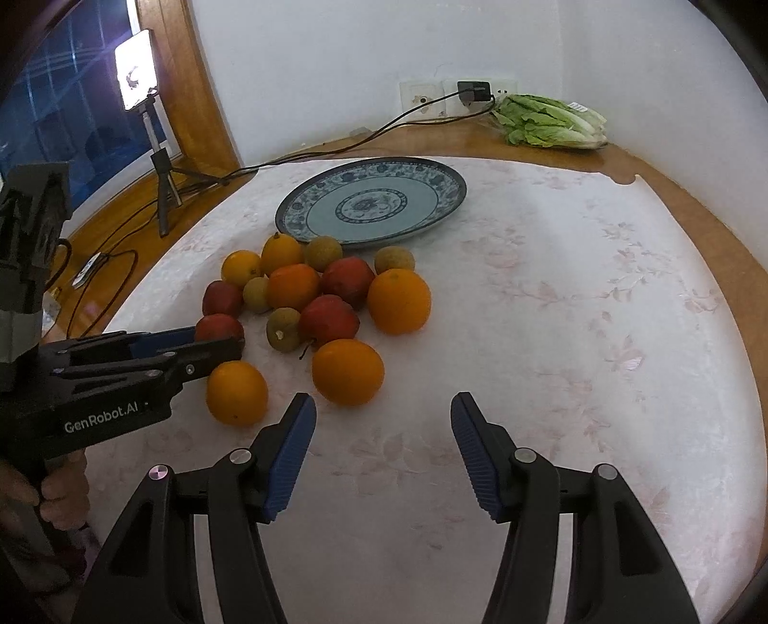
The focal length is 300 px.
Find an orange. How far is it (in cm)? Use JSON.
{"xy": [348, 371], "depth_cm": 12.6}
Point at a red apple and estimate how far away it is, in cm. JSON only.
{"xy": [222, 297], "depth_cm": 17.6}
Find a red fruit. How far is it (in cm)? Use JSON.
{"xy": [329, 319], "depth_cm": 14.8}
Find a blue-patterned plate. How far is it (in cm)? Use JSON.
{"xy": [377, 200], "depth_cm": 26.3}
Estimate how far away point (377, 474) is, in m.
0.119
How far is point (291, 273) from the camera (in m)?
0.172
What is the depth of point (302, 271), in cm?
17.2
